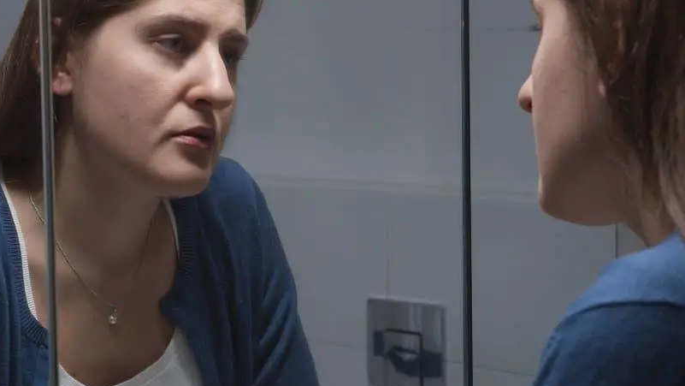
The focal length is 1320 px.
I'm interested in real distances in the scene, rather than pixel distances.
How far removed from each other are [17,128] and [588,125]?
1.72ft

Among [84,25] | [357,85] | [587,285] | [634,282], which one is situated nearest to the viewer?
[634,282]

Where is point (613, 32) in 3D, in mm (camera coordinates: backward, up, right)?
(-1038, 125, 209)

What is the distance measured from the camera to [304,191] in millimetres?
1491

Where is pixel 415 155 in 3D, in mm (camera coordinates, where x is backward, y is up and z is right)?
(-1634, 46, 89)

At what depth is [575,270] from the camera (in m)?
1.85

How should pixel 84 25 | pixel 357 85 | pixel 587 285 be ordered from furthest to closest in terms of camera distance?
pixel 587 285, pixel 357 85, pixel 84 25

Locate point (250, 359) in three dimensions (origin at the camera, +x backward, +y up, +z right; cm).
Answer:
(-146, -19, -10)

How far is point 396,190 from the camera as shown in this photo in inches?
63.1

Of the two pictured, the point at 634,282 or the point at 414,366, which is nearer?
the point at 634,282

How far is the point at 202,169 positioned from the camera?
1396 millimetres

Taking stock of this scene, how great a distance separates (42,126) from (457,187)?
63 cm

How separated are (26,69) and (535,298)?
844mm

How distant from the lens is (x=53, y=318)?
49.5 inches

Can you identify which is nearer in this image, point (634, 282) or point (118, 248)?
point (634, 282)

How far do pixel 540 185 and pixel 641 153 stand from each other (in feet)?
0.50

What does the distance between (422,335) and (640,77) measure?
697 millimetres

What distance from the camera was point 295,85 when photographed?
1.48 m

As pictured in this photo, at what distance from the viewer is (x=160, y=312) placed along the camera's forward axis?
1.37 meters

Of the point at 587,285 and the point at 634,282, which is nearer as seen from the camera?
the point at 634,282

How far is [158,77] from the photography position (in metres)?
1.31

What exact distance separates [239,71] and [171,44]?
0.36ft

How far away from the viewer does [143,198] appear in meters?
1.35
